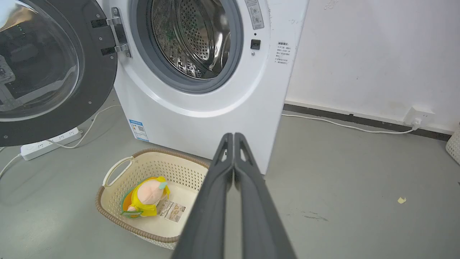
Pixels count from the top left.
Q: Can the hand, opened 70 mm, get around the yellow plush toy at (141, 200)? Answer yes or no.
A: No
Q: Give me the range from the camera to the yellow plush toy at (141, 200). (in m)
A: Estimated at 0.476 m.
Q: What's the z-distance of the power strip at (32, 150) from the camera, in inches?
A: Its depth is about 29.5 in.
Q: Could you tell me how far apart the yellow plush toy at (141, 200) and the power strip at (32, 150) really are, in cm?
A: About 70.5 cm, straight-line.
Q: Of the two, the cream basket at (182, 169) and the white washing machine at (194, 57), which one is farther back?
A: The white washing machine is the farther one.
